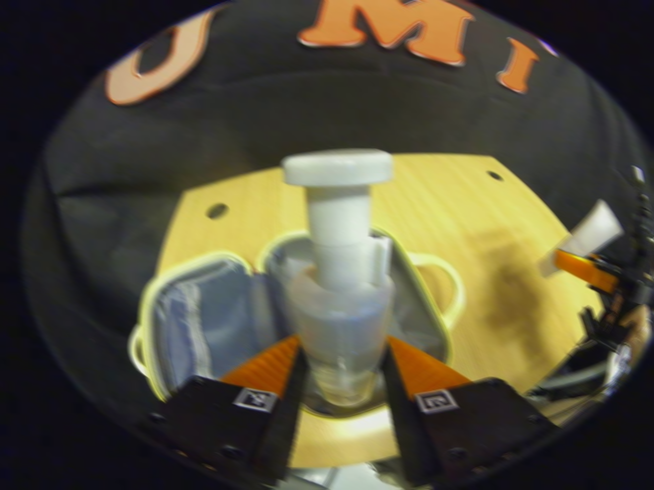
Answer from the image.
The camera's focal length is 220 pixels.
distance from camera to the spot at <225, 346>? 0.272 m
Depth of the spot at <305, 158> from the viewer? 0.066 m
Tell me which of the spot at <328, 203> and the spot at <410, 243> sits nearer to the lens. the spot at <328, 203>
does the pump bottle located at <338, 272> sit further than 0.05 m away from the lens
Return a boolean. true
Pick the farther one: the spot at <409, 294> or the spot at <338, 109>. the spot at <338, 109>
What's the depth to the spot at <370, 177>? 0.065 m
